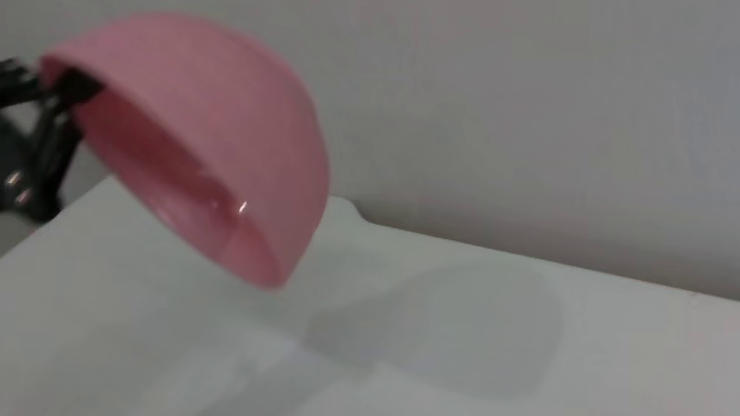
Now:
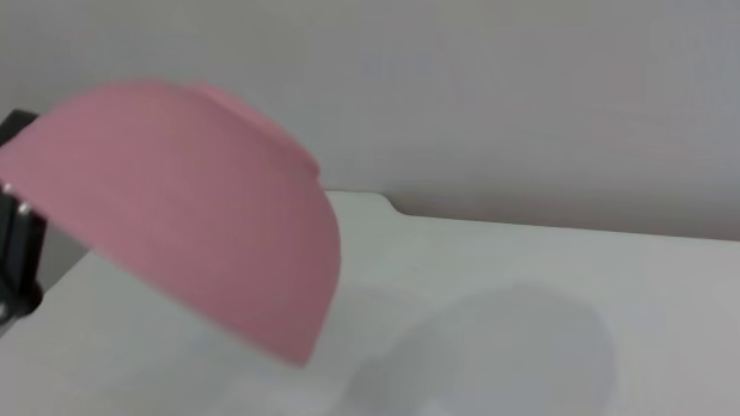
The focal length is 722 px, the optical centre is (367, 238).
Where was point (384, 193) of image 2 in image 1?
[350, 198]
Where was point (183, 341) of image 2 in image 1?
[142, 317]
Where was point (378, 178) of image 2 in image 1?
[349, 184]
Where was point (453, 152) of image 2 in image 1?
[423, 170]
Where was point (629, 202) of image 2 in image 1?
[577, 238]
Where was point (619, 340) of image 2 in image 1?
[552, 364]
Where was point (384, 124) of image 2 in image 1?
[361, 135]
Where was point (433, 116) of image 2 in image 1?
[408, 134]
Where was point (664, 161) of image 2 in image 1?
[612, 206]
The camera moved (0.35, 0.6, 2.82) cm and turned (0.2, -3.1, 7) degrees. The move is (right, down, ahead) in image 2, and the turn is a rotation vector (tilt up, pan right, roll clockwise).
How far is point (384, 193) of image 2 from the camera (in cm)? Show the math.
Same point in image 1: (350, 198)
Lens distortion: small
Corrected for the turn = (350, 198) rotated by (-0.2, 3.1, -7) degrees = (384, 201)
Parallax in y = 201 - 193 = 8 px, too small to triangulate
Depth by eye ≈ 61.8 cm
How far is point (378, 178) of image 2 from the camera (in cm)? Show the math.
Same point in image 1: (349, 184)
Lens distortion: small
Corrected for the turn = (349, 184) rotated by (-0.2, 3.1, -7) degrees = (382, 187)
Parallax in y = 187 - 178 = 9 px, too small to triangulate
Depth by eye ≈ 60.8 cm
